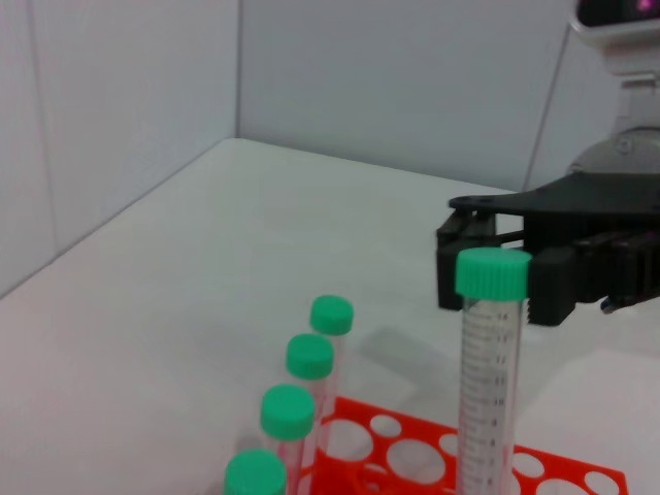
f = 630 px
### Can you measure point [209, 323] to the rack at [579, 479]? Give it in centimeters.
27.0

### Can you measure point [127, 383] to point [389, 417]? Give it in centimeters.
17.6

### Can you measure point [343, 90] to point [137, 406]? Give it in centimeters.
51.0

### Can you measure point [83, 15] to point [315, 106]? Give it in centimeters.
36.1

